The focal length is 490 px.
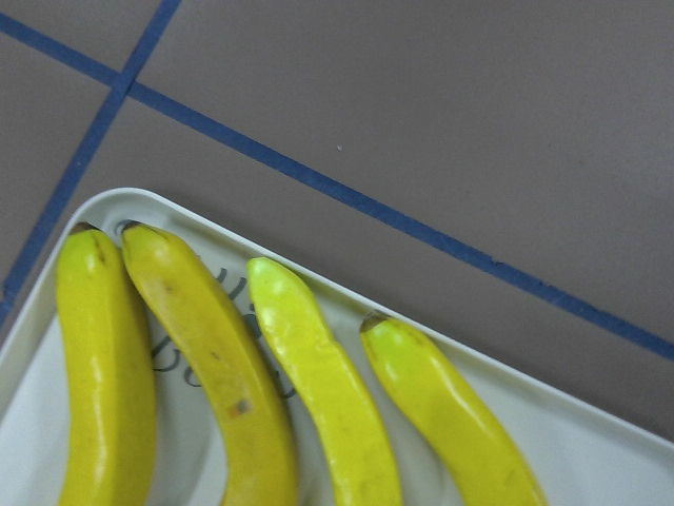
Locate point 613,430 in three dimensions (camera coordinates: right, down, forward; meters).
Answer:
(0.151, 0.095, 0.266)

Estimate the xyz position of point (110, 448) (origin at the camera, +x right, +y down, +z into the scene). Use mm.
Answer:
(-107, 90, 229)

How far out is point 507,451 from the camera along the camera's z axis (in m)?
0.229

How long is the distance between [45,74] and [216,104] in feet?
0.324

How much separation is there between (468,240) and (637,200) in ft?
0.343

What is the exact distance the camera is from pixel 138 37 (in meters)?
0.284

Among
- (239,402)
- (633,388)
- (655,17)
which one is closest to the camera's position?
(239,402)

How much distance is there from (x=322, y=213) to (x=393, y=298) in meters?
0.063

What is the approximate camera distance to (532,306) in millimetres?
278

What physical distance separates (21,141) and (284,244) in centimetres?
15.9

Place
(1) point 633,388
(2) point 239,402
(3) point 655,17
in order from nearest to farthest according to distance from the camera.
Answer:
(2) point 239,402, (1) point 633,388, (3) point 655,17

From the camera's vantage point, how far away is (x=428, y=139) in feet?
0.936

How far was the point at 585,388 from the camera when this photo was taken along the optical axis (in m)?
0.274

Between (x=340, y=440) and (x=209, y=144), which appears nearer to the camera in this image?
(x=340, y=440)

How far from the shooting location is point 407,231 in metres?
0.279

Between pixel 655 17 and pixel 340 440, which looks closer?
pixel 340 440

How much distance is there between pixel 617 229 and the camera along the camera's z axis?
285mm

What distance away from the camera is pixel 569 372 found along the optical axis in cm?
27.5

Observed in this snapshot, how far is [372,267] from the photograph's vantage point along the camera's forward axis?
10.88 inches

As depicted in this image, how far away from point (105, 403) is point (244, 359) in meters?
0.067

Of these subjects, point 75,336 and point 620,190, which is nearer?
point 75,336

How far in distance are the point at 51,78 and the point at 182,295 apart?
156 mm

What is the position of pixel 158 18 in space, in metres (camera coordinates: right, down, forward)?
(-0.105, -0.139, 0.285)
